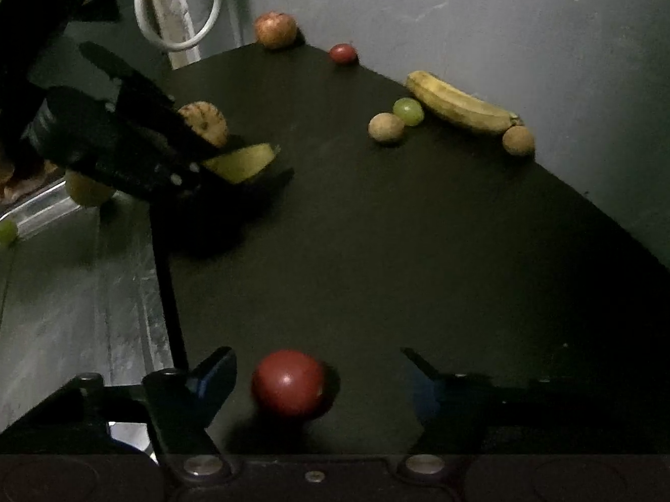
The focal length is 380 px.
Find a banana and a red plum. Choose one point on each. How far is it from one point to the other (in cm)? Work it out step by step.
Banana: at (244, 162), depth ≈ 25.0 cm
Red plum: at (288, 381), depth ≈ 15.7 cm
Offset in the image plane ≈ 12.5 cm
Depth offset = 25.0 - 15.7 = 9.3 cm
Total distance = sqrt(offset in the image plane^2 + depth offset^2) = sqrt(12.5^2 + 9.3^2) = 15.6 cm
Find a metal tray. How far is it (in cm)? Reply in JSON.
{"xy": [53, 300], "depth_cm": 23.5}
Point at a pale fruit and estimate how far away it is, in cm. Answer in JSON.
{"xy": [86, 189], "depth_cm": 25.9}
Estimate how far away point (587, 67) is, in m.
0.191
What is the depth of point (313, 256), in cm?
23.6
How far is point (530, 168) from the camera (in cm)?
27.3
